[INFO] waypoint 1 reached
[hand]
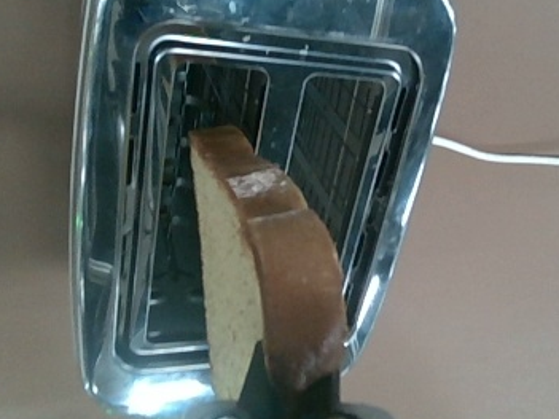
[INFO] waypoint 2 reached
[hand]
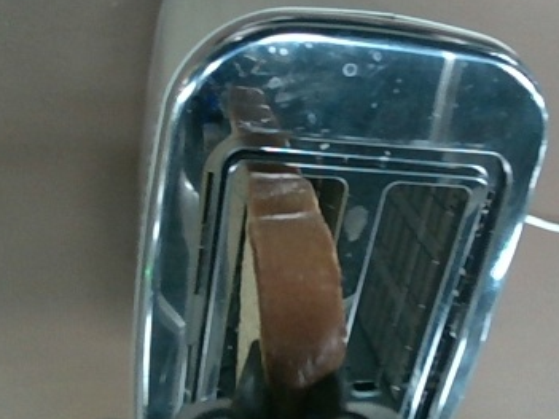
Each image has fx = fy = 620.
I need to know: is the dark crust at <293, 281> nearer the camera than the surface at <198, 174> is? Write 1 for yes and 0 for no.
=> 1
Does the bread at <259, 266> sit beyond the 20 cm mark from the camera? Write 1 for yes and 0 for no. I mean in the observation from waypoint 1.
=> 0
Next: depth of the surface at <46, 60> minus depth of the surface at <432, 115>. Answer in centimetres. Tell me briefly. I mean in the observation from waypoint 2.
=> Roughly 14.6 cm.
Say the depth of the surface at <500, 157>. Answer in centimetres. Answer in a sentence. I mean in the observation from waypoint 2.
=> It's roughly 23.0 cm from the lens.
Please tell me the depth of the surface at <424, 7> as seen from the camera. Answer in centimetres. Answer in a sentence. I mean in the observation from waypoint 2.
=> The camera is 38.5 cm from the surface at <424, 7>.
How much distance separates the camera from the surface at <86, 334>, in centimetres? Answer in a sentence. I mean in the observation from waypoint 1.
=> It's roughly 29.2 cm from the lens.
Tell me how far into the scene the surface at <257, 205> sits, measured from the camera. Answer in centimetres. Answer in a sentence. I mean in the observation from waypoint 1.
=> Its depth is about 15.9 cm.
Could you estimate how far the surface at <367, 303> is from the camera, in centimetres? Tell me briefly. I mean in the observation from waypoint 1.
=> Roughly 32.5 cm.
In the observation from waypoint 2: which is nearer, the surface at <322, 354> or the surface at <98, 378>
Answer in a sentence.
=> It's the surface at <322, 354>.
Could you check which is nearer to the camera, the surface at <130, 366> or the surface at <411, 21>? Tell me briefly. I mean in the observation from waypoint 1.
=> The surface at <411, 21>, it seems.
